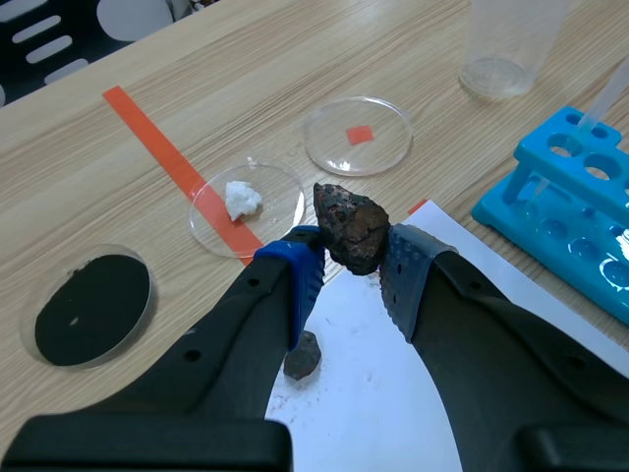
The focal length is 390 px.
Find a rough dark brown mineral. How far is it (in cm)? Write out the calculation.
Location: (300, 363)
Edge pixels: (291, 376), (316, 339)
Apparent size = √((316 − 291)² + (376 − 339)²) = 45 px
Real size ≈ 2.6 cm
Depth = focal length × real size ÷ apparent size = 390 × 2.6 ÷ 45 = 22.5 cm
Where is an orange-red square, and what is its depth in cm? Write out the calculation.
Location: (359, 135)
Edge pixels: (348, 137), (371, 131)
Apparent size = √((371 − 348)² + (137 − 131)²) = 24 px
Real size ≈ 2.1 cm
Depth = focal length × real size ÷ apparent size = 390 × 2.1 ÷ 24 = 34.1 cm
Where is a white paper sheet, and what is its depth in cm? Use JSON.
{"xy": [368, 413], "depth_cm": 21.6}
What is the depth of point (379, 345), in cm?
23.6
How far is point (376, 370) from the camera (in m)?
0.228
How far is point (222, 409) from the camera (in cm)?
7.5
